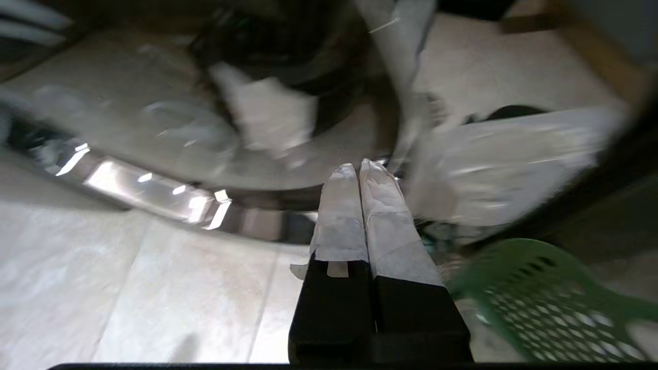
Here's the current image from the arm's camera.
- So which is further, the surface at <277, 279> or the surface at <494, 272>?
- the surface at <277, 279>
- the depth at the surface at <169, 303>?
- roughly 716mm
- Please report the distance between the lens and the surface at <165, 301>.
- roughly 719mm
